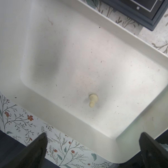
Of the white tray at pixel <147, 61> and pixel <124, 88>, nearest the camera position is the white tray at pixel <147, 61>.
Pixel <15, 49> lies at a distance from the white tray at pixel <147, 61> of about 22.0 centimeters.
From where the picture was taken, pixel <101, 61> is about 15.3 centimeters away.
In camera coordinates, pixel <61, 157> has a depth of 28.9 centimeters.
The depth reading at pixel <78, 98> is 19.3 centimeters.
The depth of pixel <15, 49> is 17.8 centimeters.
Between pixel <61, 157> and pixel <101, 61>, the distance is 29.1 centimeters.
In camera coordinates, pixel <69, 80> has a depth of 18.3 centimeters.
